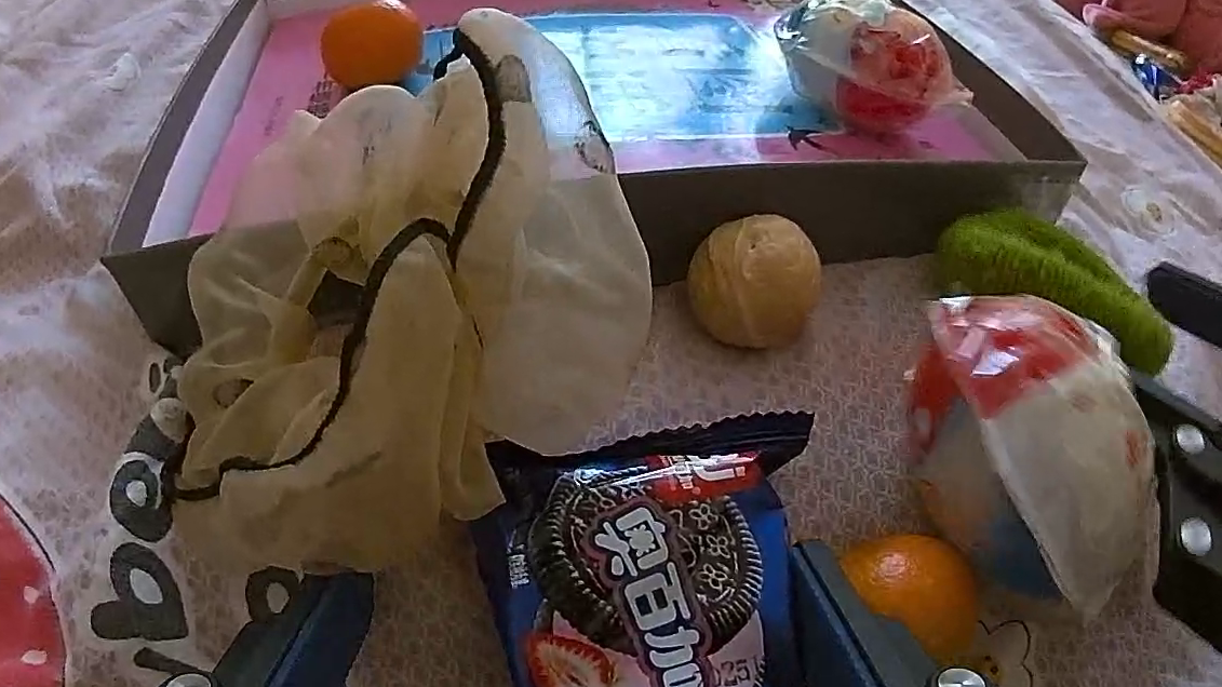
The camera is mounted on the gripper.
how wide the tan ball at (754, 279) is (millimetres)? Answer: About 32 mm.
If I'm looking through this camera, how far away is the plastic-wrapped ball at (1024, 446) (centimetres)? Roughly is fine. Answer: About 10 cm.
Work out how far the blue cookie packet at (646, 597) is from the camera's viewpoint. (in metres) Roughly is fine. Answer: About 0.10 m.
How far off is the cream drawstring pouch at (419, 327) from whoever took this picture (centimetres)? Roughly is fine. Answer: 9 cm, roughly.
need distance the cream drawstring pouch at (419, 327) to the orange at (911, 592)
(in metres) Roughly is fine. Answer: My estimate is 0.09 m.
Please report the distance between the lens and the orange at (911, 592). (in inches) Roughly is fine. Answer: Looks like 4 in.
